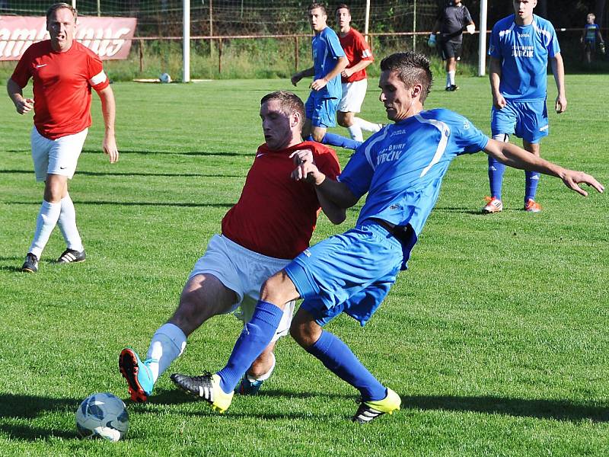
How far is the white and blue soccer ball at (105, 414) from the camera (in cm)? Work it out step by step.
Endpoints: (75, 417), (129, 417)
Physical span: about 23.8 cm
Span in the image = 129 - 75 = 54 px
Focal length: about 1820 px
Depth = focal length * physical span / span in the image = 1820 * 23.8 / 54 = 802.1 cm
